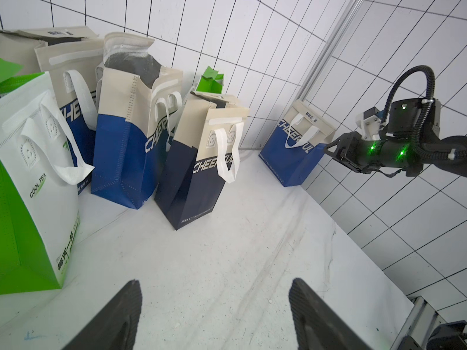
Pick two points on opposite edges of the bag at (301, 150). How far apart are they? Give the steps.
Actual size ~ 19.8 cm
Opposite edges: (274, 130), (317, 162)
Size in the image = sqrt((317 - 274)**2 + (162 - 130)**2) = 54 px
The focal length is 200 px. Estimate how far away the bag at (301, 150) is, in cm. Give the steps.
Distance from the camera = focal length * actual size / size in the image = 200 * 19.8 / 54 = 73.3 cm
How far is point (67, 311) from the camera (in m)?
0.292
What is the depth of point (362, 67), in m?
0.690
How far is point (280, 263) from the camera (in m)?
0.503
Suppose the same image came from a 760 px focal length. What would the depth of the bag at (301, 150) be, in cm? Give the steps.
Distance from the camera = focal length * actual size / size in the image = 760 * 19.8 / 54 = 278.7 cm
